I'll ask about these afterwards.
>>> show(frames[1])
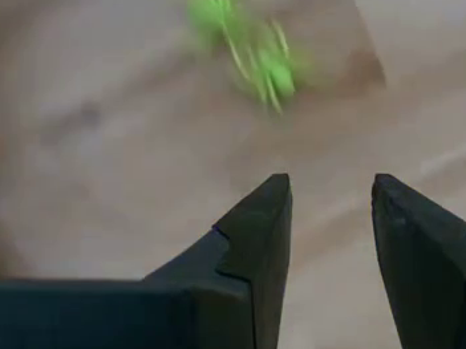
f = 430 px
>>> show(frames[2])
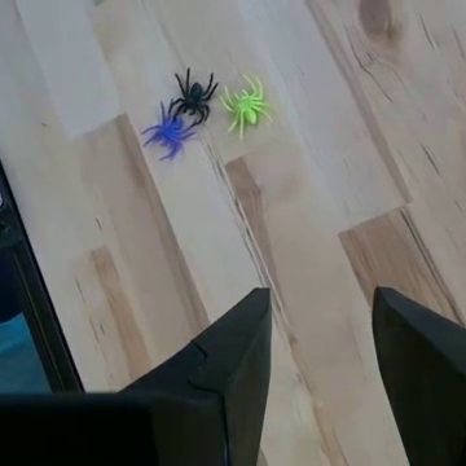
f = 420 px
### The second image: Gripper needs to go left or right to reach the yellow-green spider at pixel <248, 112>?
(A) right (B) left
B

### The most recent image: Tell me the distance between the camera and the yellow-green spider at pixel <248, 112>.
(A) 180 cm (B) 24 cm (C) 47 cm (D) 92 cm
B

